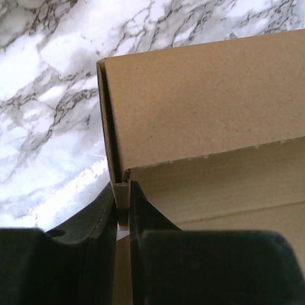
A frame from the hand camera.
Question: Looking at the gripper, is the paper box seen at x=215, y=95 off to its left or its right?
Answer: right

Question: How much distance separates the camera from the paper box seen at x=215, y=95?
Answer: roughly 0.083 m

